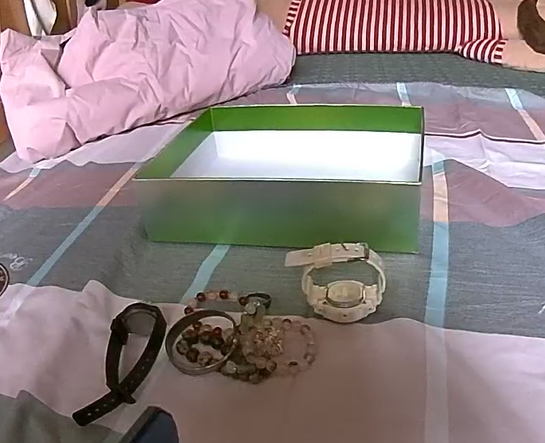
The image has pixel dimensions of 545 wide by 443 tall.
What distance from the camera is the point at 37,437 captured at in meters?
0.30

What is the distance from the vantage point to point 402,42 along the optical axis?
1097 millimetres

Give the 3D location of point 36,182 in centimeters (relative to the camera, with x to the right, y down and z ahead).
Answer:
(-36.3, -6.5, 68.3)

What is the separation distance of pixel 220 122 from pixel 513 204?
37.3 cm

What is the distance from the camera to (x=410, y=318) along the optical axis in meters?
0.36

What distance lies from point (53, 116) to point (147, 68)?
0.576 ft

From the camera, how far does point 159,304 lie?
41.6 centimetres

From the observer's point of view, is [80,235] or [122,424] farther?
[80,235]

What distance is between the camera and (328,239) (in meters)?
0.44

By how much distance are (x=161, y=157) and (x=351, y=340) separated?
0.29 m

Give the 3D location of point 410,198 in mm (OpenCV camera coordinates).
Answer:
(114, -20, 396)

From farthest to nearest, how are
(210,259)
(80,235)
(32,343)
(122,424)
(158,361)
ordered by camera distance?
(80,235), (210,259), (32,343), (158,361), (122,424)

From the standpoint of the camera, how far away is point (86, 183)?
65.6 cm

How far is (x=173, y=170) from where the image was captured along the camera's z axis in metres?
0.55

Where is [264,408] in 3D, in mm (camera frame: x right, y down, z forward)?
(-9, 122, 308)

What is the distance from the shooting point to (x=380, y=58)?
1.09 metres

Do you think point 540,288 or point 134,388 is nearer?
point 134,388

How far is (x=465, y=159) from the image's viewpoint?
1.925 ft

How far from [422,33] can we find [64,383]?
1.06m

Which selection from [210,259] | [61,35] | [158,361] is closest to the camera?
[158,361]

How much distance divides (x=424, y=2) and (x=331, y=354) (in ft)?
3.40

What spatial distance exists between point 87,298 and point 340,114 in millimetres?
355

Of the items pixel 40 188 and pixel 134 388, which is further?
pixel 40 188
